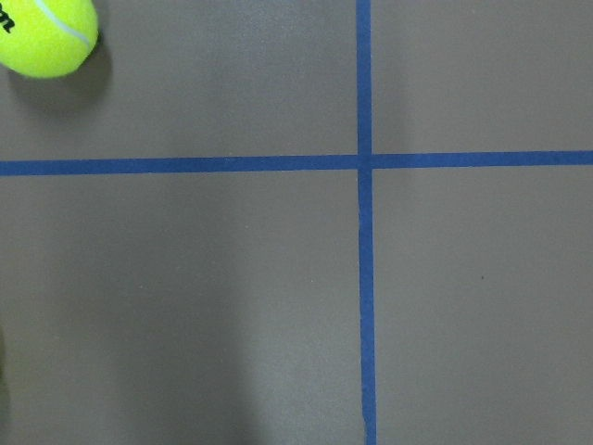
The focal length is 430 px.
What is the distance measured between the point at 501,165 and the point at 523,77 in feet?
0.21

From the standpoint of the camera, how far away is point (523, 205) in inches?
12.06

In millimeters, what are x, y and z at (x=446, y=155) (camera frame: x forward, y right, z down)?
(302, 106, -46)

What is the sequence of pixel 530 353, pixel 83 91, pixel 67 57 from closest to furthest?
1. pixel 67 57
2. pixel 83 91
3. pixel 530 353

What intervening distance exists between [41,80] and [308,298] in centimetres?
23.5

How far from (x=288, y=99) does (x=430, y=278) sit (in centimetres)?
16.1

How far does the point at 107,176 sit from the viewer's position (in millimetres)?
292

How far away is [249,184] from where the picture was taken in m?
0.30

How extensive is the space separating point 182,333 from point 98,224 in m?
0.10

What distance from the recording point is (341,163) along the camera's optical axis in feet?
0.98

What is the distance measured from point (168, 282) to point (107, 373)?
7.7 centimetres

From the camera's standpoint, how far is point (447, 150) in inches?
11.89

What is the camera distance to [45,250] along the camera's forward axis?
0.29 metres

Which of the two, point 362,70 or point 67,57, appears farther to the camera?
point 362,70

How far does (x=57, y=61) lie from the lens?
0.25 meters

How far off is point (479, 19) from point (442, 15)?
1.05 inches

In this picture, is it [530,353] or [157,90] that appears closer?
[157,90]

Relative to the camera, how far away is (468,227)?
305 mm

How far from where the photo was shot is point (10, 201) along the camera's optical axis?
0.29 metres

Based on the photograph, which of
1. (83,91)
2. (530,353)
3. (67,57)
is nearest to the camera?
(67,57)

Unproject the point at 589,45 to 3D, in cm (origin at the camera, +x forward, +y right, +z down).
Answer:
(30.3, 20.9, -12.5)

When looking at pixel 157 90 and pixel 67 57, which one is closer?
pixel 67 57

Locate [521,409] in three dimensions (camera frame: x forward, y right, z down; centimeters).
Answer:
(31.3, 16.5, 13.9)
